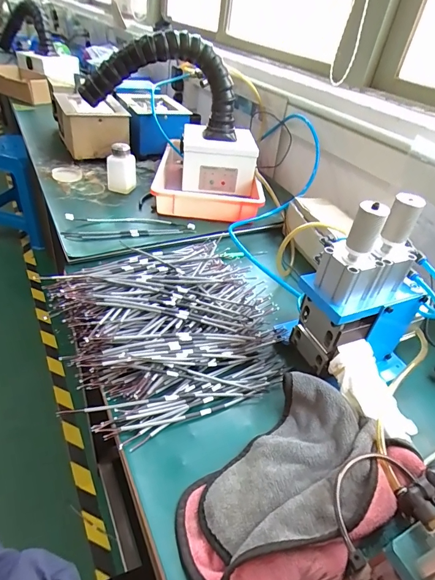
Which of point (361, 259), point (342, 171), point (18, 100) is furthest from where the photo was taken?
point (18, 100)

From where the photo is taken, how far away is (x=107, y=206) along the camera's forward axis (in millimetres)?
816

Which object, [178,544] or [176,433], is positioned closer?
[178,544]

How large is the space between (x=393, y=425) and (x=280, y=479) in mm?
159

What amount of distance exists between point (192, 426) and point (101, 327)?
17.3 cm

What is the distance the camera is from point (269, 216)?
32.08 inches

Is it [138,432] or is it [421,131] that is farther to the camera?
[421,131]

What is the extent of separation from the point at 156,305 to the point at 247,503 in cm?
26.7

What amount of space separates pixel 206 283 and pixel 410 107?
60.7cm

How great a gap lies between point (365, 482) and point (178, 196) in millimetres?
605

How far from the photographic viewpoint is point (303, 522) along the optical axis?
330 mm

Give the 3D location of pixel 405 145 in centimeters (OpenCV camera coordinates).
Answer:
(34.9, -26.7, 66.5)

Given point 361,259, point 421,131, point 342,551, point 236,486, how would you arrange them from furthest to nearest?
1. point 421,131
2. point 361,259
3. point 236,486
4. point 342,551

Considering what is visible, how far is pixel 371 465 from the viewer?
37.1 centimetres

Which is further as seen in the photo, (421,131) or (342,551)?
(421,131)

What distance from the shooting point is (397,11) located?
2.499 feet

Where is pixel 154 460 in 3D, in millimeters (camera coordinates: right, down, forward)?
(-72, 193, 406)

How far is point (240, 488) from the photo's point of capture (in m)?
0.365

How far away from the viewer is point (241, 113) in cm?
109.9

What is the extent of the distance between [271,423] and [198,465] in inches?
4.14

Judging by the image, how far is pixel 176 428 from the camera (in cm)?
43.9

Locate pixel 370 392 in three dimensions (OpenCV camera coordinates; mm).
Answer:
(202, 134, 471)

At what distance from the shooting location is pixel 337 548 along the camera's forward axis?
315 mm
